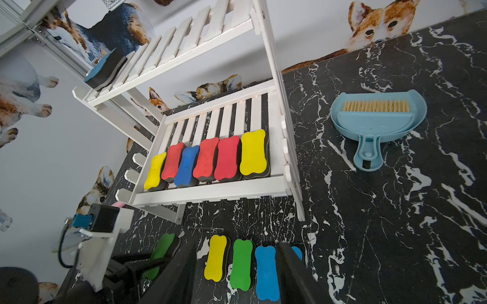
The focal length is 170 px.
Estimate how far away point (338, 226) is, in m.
0.283
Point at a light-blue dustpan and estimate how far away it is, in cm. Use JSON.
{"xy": [372, 128], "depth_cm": 31.7}
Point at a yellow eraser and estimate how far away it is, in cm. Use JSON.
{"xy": [213, 269], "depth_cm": 31.4}
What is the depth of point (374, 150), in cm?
28.5
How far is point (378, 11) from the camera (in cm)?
41.8
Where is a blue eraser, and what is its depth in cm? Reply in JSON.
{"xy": [185, 179], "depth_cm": 27.1}
